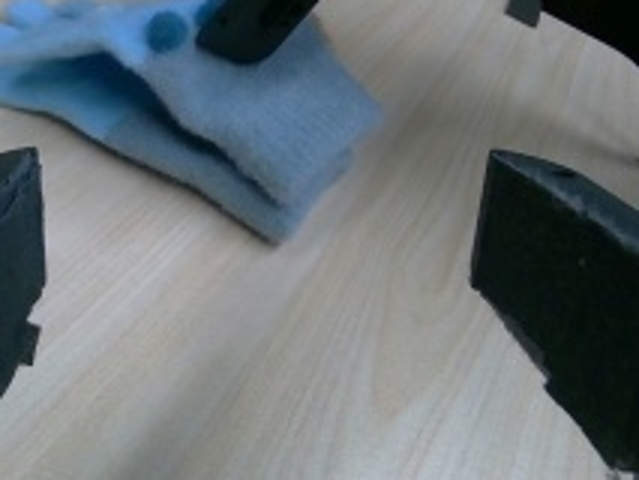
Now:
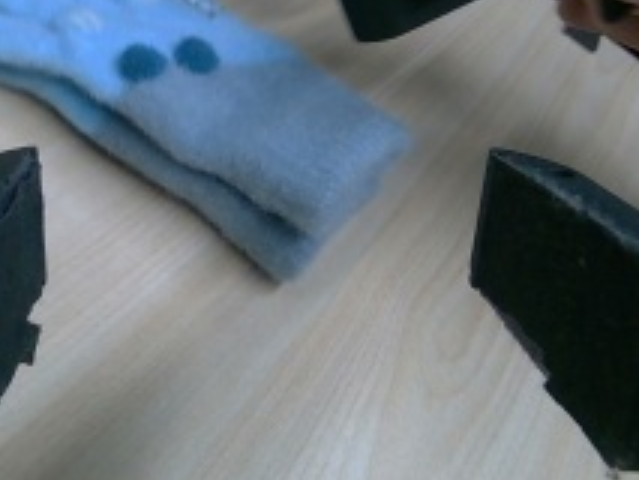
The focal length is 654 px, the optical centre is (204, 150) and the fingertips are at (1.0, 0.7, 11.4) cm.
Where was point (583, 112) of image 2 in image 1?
[530, 79]
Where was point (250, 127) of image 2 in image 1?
[241, 106]
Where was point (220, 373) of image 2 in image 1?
[236, 321]
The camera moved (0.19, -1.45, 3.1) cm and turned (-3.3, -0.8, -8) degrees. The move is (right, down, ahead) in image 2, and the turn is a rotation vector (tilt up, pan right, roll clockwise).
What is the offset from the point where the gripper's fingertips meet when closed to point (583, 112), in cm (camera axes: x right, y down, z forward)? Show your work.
In image 1: (530, 79)
Lens distortion: small
Without the rotation = (530, 79) rotated by (3.3, 0.8, 8) degrees = (553, 88)
Shift in x = 553 - 583 = -30 px
Pixels from centre = 553 - 204 = 349 px
Depth = (focal length * move right - pixels from centre * move ahead) / shift = (654 * 0.19 - 349 * 3.1) / (-30) = (124.26 - 1081.9) / (-30) = -957.64 / (-30) = 31.9 cm
Right of the camera: about 18.7 cm
Down from the camera: about -1.9 cm
Offset = (right, down, depth) - fingertips = (18.7, -1.9, 31.9) - (1.0, 0.7, 11.4) = (17.7, -2.6, 20.5) cm
Would closing now pinch that exact spot? no
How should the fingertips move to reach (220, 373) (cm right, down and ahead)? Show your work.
In image 1: (236, 321)
Lens distortion: small
Without the rotation = (236, 321) rotated by (3.3, 0.8, 8) degrees = (223, 285)
Shift in y = 285 - 373 = -88 px
Pixels from centre = 285 - 150 = 135 px
Depth = (focal length * move down - pixels from centre * move ahead) / shift = (654 * (-1.45) - 135 * 3.1) / (-88) = (-948.3 - 418.5) / (-88) = -1366.8 / (-88) = 15.5 cm
Right of the camera = (x - centre x) * depth / focal length = (220 - 204) * 15.5 / 654 = 0.4 cm
Down from the camera = (y - centre y) * depth / focal length = (373 - 150) * 15.5 / 654 = 5.3 cm
Offset = (right, down, depth) - fingertips = (0.4, 5.3, 15.5) - (1.0, 0.7, 11.4) = (-0.6, 4.6, 4.1) cm
Would closing now pinch that exact spot? no
